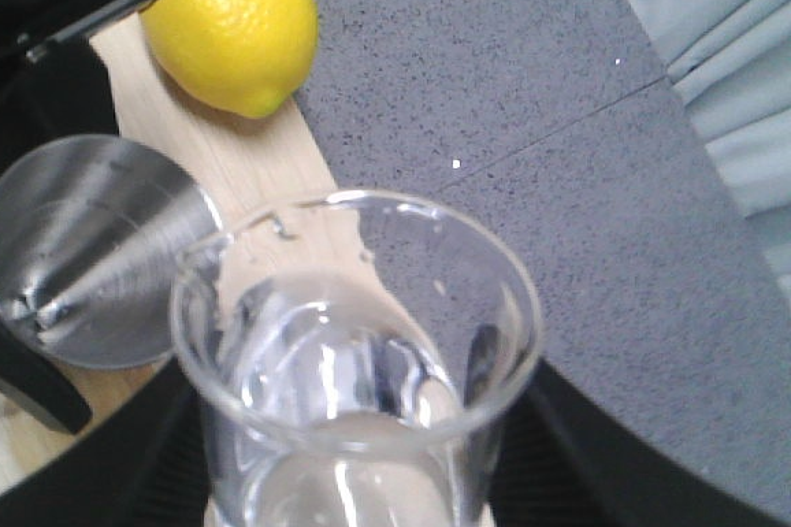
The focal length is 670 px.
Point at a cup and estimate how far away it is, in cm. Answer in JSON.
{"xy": [357, 327], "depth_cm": 11.6}
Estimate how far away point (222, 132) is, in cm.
28.2
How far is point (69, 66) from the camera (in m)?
0.145
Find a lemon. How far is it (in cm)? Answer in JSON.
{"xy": [233, 26], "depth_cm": 23.5}
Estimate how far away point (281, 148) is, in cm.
29.3
